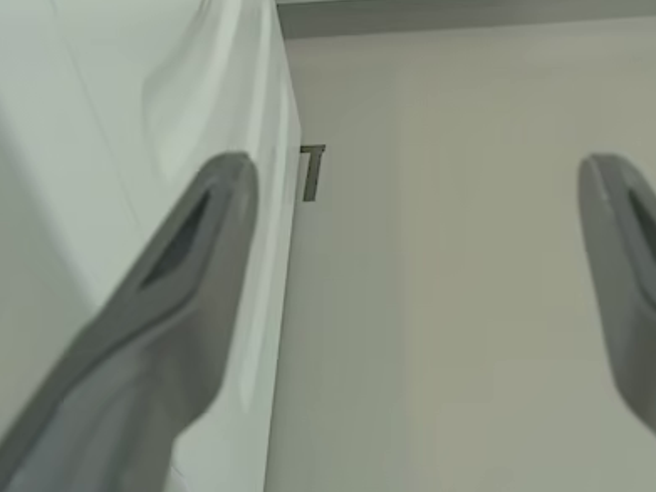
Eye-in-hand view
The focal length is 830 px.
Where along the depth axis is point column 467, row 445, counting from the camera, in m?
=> Approx. 0.589 metres.
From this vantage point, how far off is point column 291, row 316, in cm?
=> Approx. 69.6 centimetres.
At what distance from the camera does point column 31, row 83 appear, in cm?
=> Approx. 27.0 centimetres.
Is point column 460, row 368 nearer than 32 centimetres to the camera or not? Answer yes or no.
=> No.
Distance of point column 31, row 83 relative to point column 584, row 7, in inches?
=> Approx. 34.4 inches.
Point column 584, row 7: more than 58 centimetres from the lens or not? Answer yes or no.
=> Yes.
